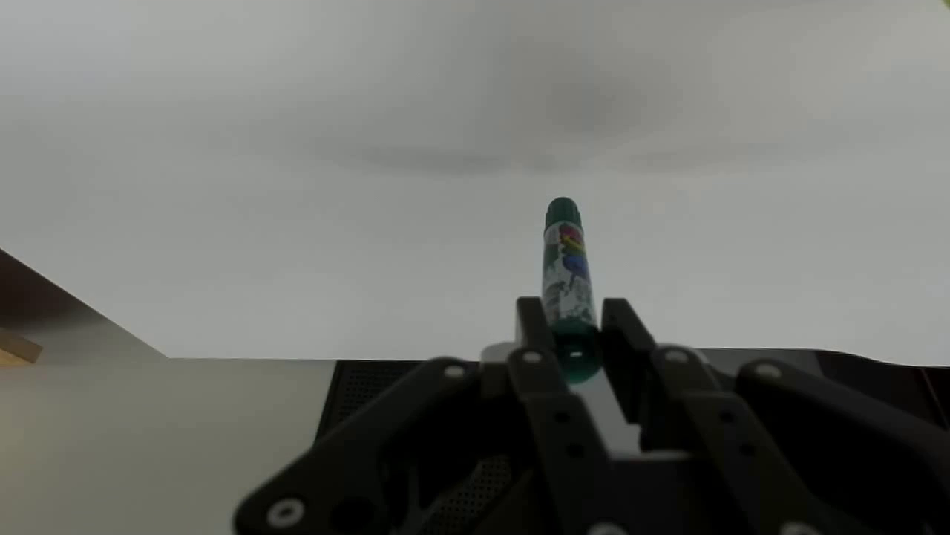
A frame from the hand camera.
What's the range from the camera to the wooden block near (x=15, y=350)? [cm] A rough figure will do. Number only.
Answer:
80
